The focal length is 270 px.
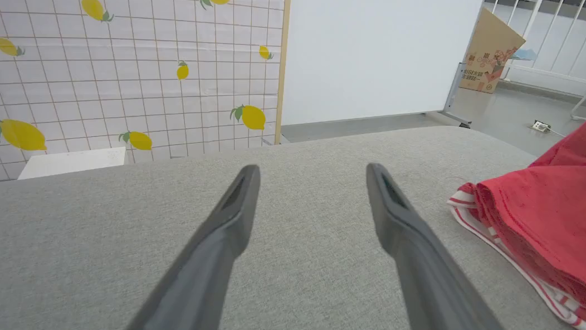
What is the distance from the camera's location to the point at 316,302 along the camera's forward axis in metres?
0.198

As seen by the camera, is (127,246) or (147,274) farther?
(127,246)

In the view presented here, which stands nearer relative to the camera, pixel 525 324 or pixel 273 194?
pixel 525 324

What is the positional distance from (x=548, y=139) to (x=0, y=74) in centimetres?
238.1

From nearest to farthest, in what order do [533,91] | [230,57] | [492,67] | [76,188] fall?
[76,188] → [230,57] → [492,67] → [533,91]

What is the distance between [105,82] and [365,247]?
75.6 centimetres

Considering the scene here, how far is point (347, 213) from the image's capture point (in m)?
0.285

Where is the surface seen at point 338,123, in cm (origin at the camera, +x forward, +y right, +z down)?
(133.9, 22.8, -20.9)

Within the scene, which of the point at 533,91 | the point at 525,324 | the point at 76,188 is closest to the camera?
the point at 525,324

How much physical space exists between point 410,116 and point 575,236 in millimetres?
1474

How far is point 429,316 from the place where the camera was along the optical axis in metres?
0.058

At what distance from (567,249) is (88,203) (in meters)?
0.449

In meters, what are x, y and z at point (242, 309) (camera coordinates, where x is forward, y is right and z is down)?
(0.188, -0.035, 0.098)

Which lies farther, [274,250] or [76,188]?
[76,188]

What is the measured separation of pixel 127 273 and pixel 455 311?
0.220 m

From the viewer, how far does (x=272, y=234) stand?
24.9 cm

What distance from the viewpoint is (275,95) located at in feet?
2.981

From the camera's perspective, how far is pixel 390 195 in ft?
0.296

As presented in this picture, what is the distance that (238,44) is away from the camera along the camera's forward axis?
777 millimetres

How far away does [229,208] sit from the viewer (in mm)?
85

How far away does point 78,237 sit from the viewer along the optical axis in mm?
229

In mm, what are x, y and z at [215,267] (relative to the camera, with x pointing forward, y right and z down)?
(71, -20, 26)

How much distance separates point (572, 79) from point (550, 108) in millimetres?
597
